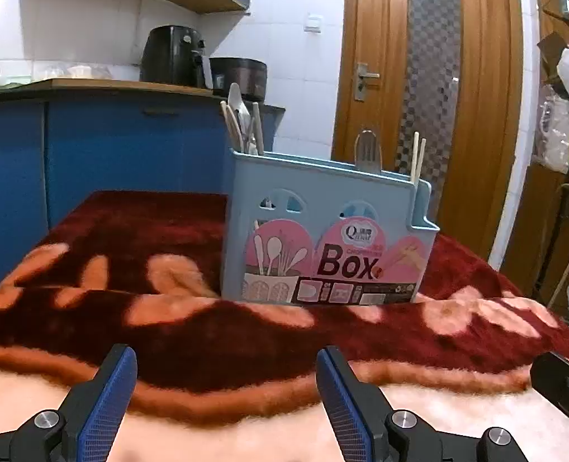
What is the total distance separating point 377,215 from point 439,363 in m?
0.120

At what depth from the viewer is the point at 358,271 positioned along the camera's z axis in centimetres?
27.7

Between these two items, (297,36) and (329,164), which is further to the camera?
(297,36)

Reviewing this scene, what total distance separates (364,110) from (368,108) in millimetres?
20

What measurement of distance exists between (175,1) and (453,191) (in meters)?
1.579

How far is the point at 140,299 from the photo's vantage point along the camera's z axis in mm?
235

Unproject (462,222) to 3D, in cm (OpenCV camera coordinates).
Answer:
(84.1, -5.4, 147.2)

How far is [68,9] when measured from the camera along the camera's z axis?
880 millimetres

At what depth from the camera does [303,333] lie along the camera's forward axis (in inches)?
9.11

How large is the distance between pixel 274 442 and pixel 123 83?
779mm

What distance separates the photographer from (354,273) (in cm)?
27.7

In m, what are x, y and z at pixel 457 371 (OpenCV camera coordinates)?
(0.126, 0.094, 0.208)

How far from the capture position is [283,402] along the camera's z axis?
16.9 centimetres

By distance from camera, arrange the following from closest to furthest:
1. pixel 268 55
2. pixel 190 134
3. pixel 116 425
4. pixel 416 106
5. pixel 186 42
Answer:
pixel 116 425 < pixel 190 134 < pixel 186 42 < pixel 416 106 < pixel 268 55

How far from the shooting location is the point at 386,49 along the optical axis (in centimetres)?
137.4

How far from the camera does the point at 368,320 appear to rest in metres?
0.261

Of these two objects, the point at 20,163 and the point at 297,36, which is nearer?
the point at 20,163

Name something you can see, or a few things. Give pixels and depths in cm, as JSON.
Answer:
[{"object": "light blue utensil box", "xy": [327, 231], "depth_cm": 25.9}]
